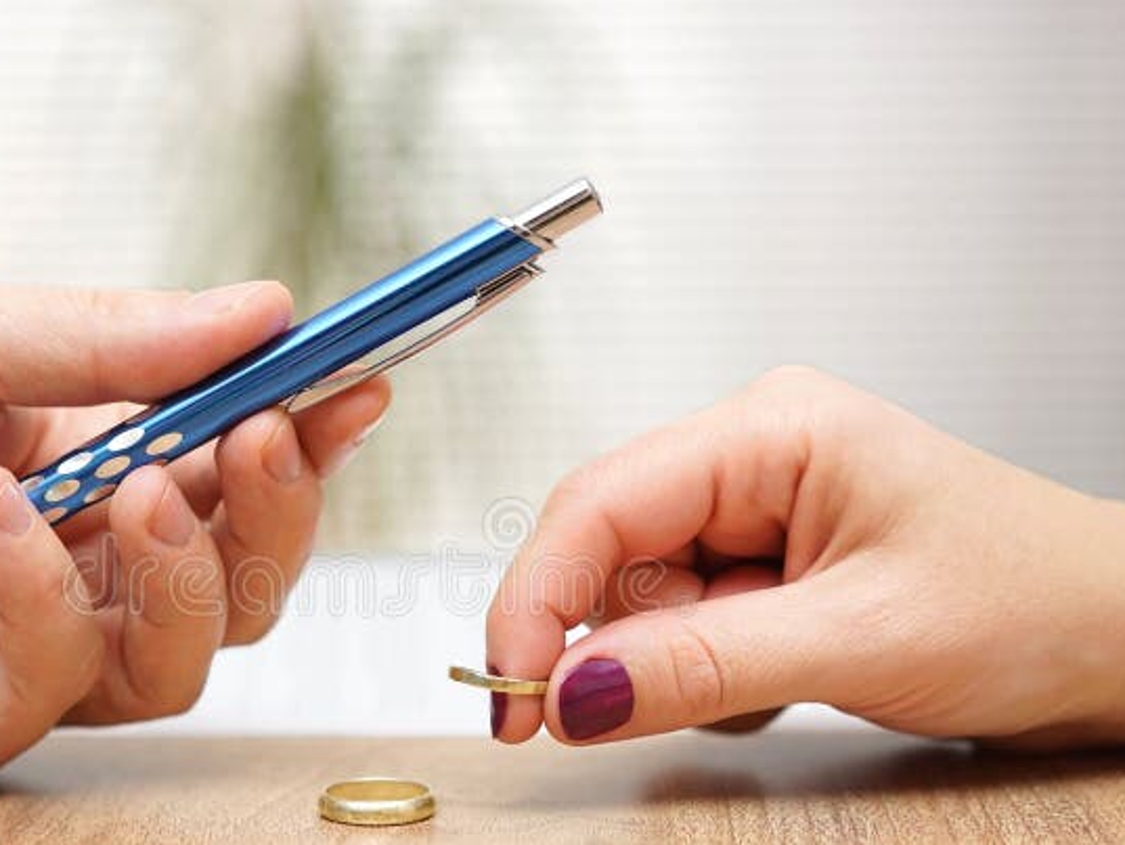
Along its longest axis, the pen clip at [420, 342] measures two inches.
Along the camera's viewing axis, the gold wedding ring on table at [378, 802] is fifteen inches out.
